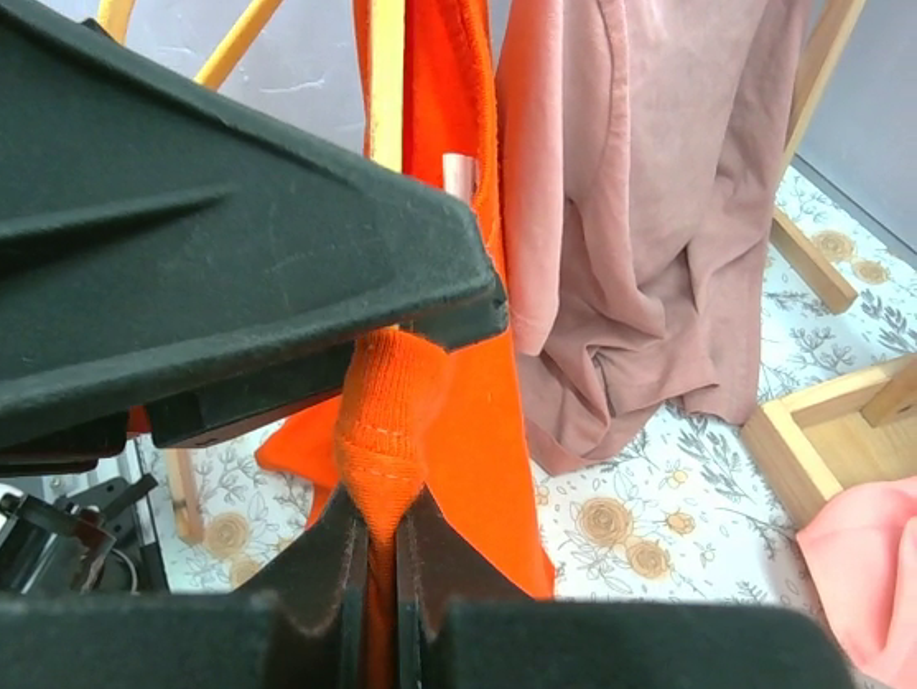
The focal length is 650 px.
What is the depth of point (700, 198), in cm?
54.1
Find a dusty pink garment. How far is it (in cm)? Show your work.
Location: (860, 544)
Opposite edges: (856, 487), (856, 666)
Apparent size = 666 - 487 = 179 px
True size ≈ 11.4 cm
Distance from the camera = focal length × true size / apparent size = 650 × 11.4 / 179 = 41.4 cm
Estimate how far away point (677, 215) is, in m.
0.516
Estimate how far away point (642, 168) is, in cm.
42.9
